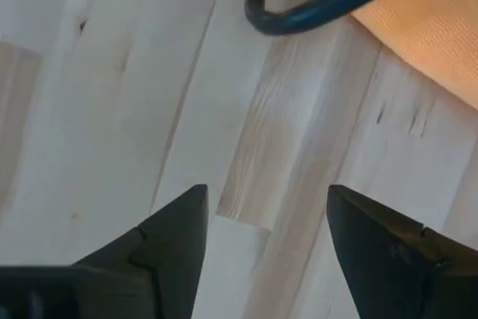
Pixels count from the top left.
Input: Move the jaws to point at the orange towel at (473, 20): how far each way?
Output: 0.147 meters right, 0.050 meters up
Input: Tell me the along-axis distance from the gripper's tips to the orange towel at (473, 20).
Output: 0.143 meters
